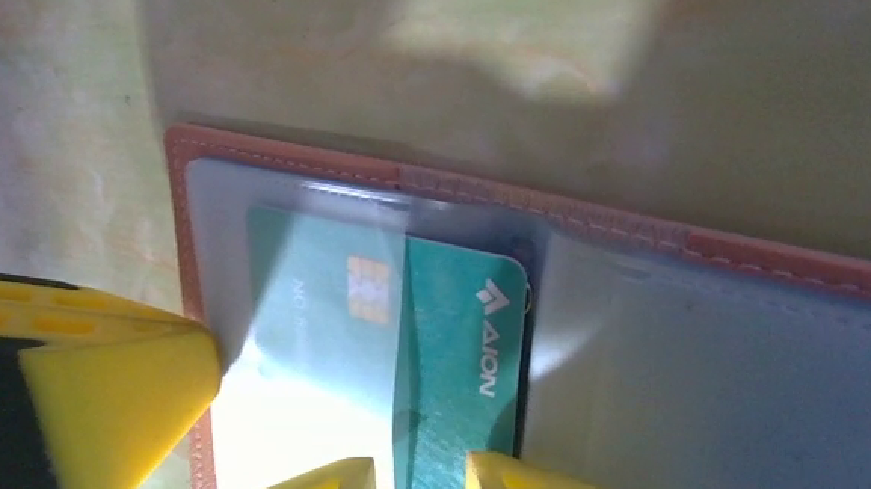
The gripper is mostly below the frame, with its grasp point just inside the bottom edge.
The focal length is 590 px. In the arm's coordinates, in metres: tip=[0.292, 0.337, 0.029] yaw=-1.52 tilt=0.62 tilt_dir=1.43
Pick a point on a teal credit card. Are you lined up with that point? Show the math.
Teal credit card: pixel (452, 388)
Where the gripper would land, going straight down: (452, 451)
Error right in the picture ≈ 0.001 m
Error up in the picture ≈ 0.012 m
Picture right, in the arm's axes = (cos(yaw), sin(yaw)) = (cos(-1.52), sin(-1.52)) = (0.051, -0.999)
Picture up, in the arm's axes = (-sin(yaw), cos(yaw)) = (0.999, 0.051)
Move = error right · picture right + error up · picture up = 0.001 · (0.051, -0.999) + 0.012 · (0.999, 0.051) = (0.012, 0.000) m
Target = tip + move = (0.292, 0.337) + (0.012, 0.000) = (0.304, 0.337) m
Distance to move = √(0.012² + 0.000²) = 0.012 m
Lined up (within 0.02 m)? 0.012 < 0.02, so yes
